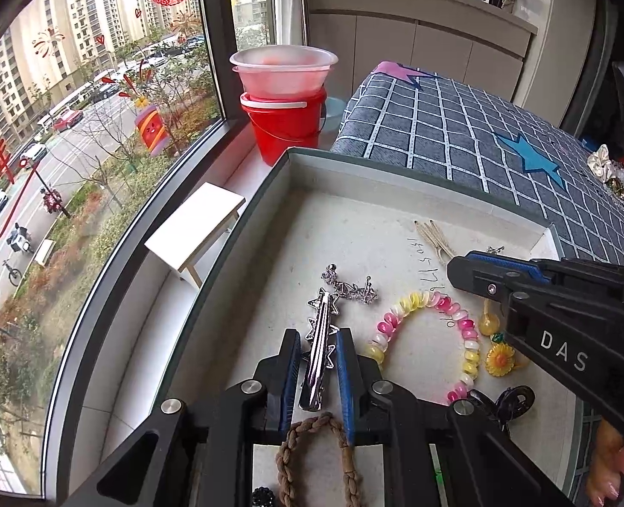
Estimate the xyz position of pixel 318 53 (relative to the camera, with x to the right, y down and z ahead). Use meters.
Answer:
(0.018, -0.822, 0.849)

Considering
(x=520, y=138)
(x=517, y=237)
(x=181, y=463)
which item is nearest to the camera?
(x=181, y=463)

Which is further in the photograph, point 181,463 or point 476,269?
point 476,269

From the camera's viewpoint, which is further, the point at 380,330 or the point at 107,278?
the point at 107,278

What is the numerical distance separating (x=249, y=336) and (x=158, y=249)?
0.646 metres

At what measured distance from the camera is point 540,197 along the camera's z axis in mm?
204

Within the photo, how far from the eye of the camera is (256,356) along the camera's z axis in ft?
0.408

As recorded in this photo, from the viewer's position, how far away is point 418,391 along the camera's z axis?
4.30 inches

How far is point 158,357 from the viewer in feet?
2.117

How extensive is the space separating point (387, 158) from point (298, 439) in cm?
22.4

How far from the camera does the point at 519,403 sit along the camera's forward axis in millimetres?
86

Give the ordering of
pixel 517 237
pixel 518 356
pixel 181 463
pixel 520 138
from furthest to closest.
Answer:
pixel 520 138 > pixel 517 237 > pixel 518 356 > pixel 181 463

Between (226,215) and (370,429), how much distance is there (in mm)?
692

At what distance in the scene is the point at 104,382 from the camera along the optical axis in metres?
0.523

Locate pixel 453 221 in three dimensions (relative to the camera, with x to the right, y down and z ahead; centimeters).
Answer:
(10.3, -2.4, 17.2)

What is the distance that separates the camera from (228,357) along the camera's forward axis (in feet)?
0.404

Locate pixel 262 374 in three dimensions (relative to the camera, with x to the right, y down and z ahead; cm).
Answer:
(-1.9, 4.5, 8.9)

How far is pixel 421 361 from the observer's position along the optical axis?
118 millimetres

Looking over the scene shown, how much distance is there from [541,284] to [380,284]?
0.292 feet

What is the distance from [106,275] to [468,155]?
865mm

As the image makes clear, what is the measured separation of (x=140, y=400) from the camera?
1.845ft

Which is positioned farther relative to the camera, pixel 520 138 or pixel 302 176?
pixel 520 138

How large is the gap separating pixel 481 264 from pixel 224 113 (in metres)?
1.205
